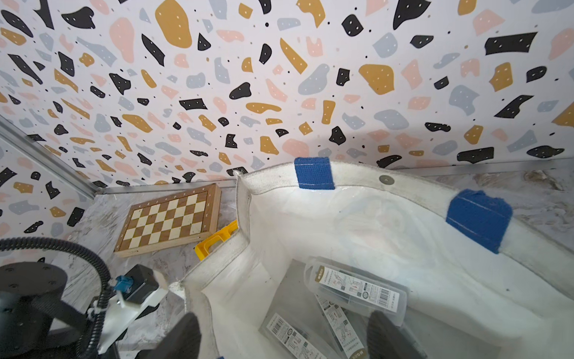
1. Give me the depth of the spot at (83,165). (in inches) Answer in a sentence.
The spot at (83,165) lies at roughly 27.7 inches from the camera.
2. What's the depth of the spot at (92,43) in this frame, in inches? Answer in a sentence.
From where the picture was taken, the spot at (92,43) is about 16.6 inches away.
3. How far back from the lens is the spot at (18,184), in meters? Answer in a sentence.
From the viewpoint of this photo, the spot at (18,184) is 0.637 meters away.
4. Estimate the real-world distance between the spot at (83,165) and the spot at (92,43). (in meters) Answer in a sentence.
The straight-line distance between the spot at (83,165) and the spot at (92,43) is 0.417 meters.
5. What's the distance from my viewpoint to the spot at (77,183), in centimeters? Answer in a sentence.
From where the picture was taken, the spot at (77,183) is about 74.7 centimeters away.
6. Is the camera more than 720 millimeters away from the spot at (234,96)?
no
